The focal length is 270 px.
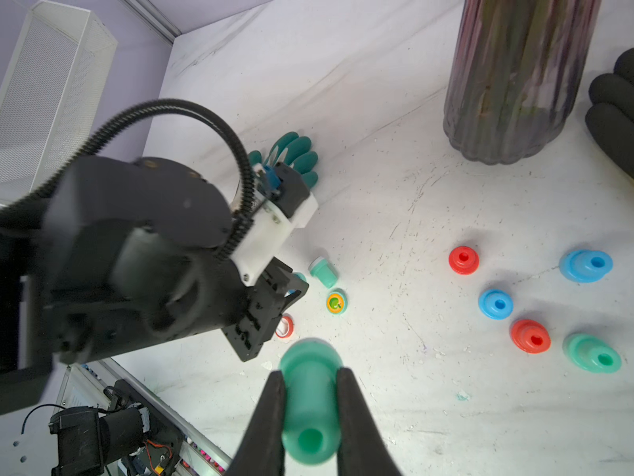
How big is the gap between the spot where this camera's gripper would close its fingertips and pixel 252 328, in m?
0.134

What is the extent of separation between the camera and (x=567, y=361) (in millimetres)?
234

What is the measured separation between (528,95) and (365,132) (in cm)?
18.9

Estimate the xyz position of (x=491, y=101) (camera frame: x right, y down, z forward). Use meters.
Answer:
(0.138, -0.102, 0.214)

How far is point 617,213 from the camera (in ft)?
0.775

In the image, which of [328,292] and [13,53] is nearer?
[328,292]

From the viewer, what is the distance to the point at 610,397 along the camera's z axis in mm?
221

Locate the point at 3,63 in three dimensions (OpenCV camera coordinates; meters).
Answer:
(-0.538, -0.279, 0.431)

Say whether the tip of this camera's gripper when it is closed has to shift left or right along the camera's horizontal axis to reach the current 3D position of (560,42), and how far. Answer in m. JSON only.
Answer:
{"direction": "right", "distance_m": 0.149}

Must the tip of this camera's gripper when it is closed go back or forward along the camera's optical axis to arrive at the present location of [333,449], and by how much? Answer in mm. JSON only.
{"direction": "back", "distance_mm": 23}

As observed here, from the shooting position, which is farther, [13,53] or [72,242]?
[13,53]

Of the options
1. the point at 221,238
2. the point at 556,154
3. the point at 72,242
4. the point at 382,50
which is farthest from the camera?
the point at 382,50

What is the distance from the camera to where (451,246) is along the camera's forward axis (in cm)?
28.9

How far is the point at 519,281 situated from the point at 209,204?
11.04 inches

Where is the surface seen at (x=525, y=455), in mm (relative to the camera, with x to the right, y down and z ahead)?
(178, 173, 237)

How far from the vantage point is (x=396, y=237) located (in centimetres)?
31.7

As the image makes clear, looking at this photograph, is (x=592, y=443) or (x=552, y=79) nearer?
(x=552, y=79)

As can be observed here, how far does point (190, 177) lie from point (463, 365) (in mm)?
285

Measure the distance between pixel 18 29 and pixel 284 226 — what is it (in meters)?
0.638

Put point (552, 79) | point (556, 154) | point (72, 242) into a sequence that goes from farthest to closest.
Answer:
point (556, 154) > point (552, 79) > point (72, 242)

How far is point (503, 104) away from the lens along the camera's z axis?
0.692 ft

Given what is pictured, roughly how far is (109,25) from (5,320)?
0.722 metres

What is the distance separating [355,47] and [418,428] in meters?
0.458

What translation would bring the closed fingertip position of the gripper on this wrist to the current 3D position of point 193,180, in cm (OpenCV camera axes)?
(-6.5, -7.8, 4.6)

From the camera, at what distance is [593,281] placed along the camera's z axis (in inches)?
8.88

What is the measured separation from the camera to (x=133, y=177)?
0.117m

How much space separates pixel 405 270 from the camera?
0.306 meters
